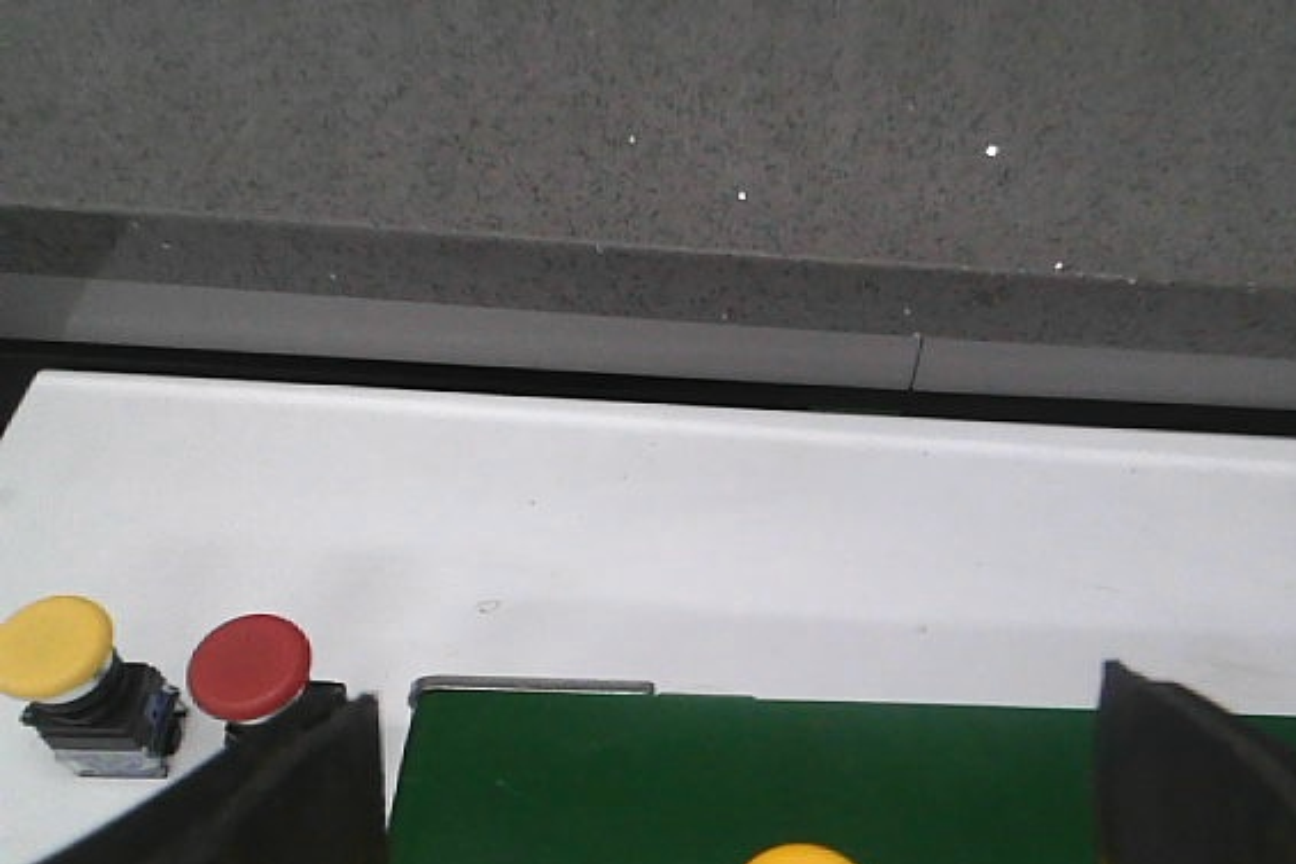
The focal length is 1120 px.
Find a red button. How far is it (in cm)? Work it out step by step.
Location: (253, 663)
Endpoints: (189, 668), (308, 668)
Size in pixels = 308 - 189 = 119 px
Physical size ≈ 3.8 cm
Depth = focal length · physical size / size in pixels = 1120 · 3.8 / 119 = 35.8 cm
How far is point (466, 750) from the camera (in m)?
0.356
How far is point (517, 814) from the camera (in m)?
0.345
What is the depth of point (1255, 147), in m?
0.510
